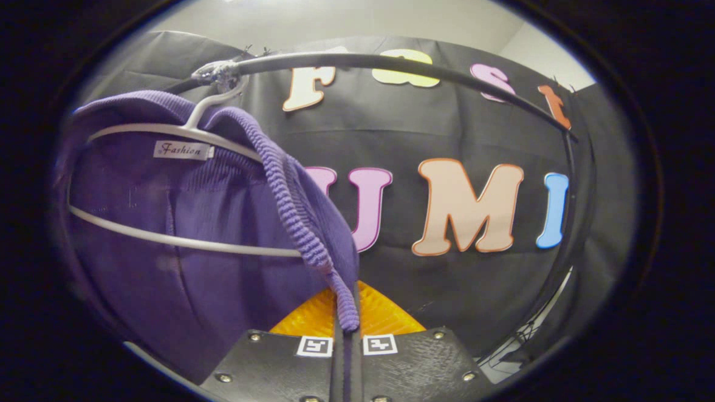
Camera distance of the point at (x=451, y=313)? Reply in plain English.
It's about 48.9 centimetres away.

what depth is the point at (x=373, y=122) at
Reply in plain English.
It's 53.0 centimetres away.

distance camera the point at (x=467, y=106)
Reply in plain English.
48.5 centimetres.

Find the distance between the point at (x=427, y=286) and the camera. Reply in plain English.
Approximately 50.8 centimetres.

